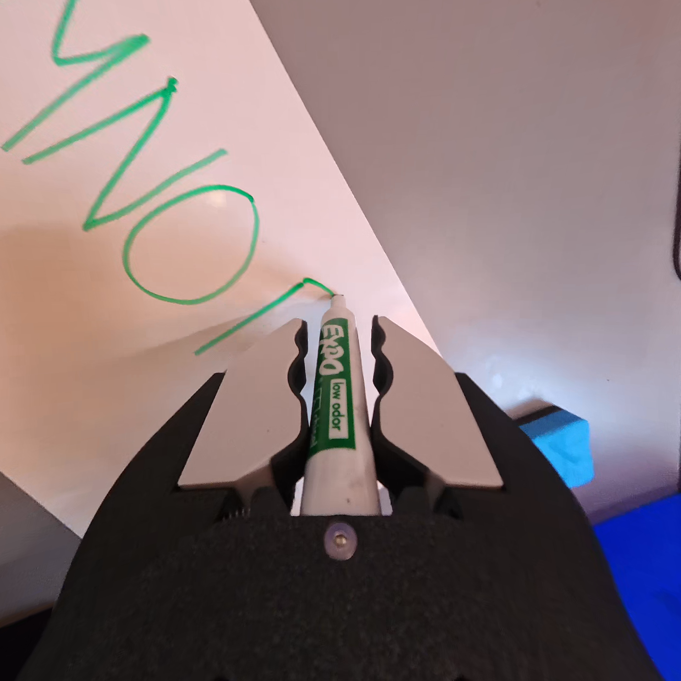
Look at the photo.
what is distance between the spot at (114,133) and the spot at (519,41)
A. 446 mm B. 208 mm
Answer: B
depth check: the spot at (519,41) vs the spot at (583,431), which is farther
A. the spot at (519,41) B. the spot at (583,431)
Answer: B
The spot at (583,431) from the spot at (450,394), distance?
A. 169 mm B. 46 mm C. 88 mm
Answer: A
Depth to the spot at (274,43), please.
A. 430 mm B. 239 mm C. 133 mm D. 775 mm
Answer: C
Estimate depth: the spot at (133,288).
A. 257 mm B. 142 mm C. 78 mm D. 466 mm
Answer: B
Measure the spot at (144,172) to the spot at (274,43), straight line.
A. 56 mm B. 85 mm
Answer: B
